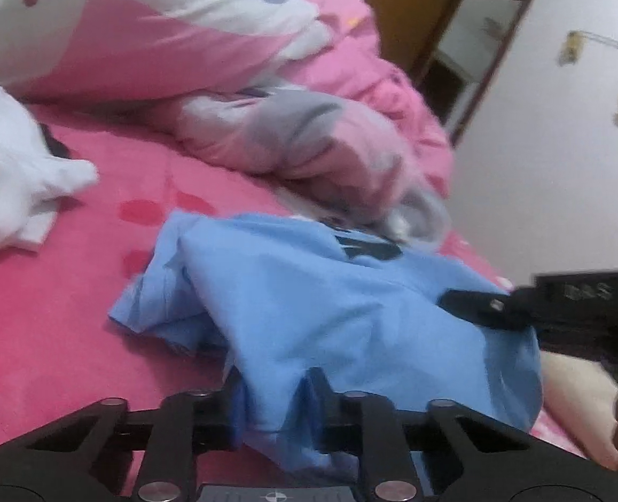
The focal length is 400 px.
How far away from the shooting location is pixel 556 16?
5.151ft

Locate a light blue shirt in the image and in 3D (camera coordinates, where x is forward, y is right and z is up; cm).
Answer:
[329,295], at (15.8, 0.8, -1.7)

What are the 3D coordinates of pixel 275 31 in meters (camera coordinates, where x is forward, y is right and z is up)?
(0.508, -0.042, 0.314)

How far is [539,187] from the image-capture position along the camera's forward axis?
158.8 cm

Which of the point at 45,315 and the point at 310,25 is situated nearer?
the point at 45,315

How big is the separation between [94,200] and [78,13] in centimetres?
24.3

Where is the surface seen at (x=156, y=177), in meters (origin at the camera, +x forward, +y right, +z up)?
(0.392, -0.158, 0.079)

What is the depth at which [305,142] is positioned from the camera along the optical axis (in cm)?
48.2

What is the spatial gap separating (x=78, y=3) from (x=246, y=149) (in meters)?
0.285

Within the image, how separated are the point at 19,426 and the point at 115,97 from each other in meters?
0.465

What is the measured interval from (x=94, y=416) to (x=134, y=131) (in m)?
0.497

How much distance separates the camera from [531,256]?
155.5 cm

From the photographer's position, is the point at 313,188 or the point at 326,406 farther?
the point at 313,188

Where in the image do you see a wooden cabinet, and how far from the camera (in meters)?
(447, 28), 2.477 meters

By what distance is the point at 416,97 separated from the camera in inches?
39.75

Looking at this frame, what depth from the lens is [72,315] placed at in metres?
0.176

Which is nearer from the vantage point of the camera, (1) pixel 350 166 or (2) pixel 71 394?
(2) pixel 71 394

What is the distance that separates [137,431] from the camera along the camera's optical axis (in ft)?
0.267

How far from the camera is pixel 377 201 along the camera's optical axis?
0.549m

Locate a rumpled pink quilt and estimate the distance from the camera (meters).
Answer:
(169, 49), 0.421 meters
